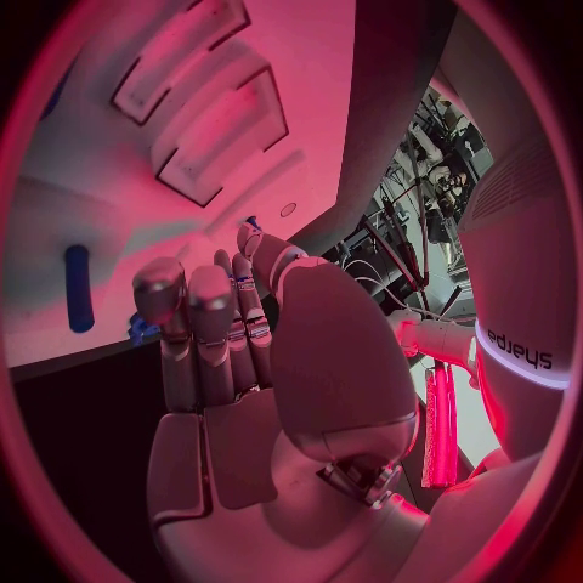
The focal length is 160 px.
### Say whether pixel [407, 158] is located less than 4 meters from the camera that shot this.
yes

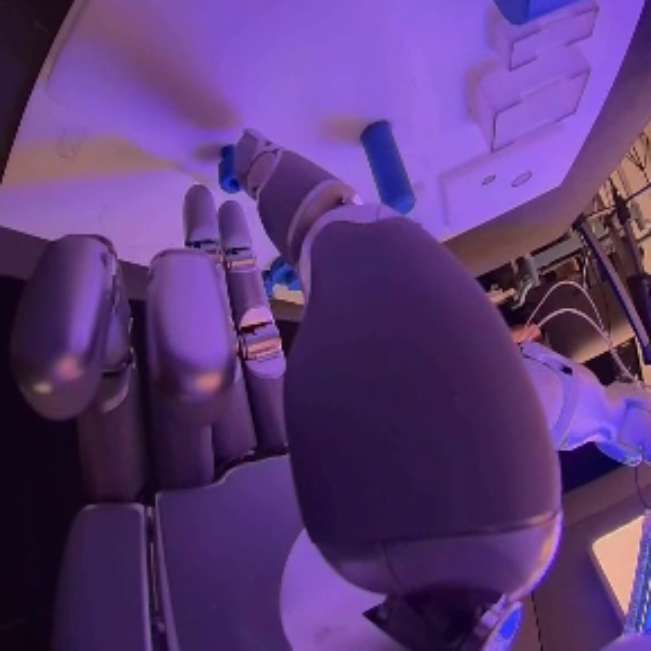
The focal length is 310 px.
### Say whether the small blue peg at [388, 163] is located less than 0.06 meters from the camera that shot this.
no

